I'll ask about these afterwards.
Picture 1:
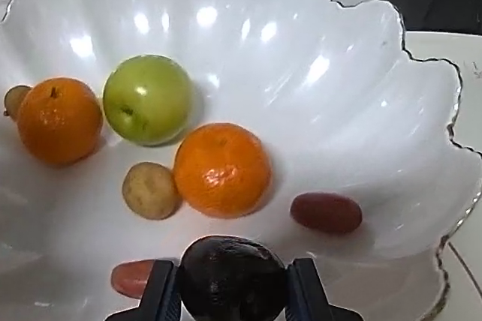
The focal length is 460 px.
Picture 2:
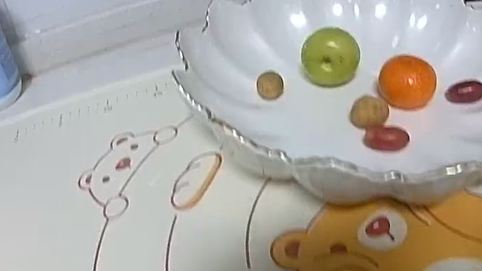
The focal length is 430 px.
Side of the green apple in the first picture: left.
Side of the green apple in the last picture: right.
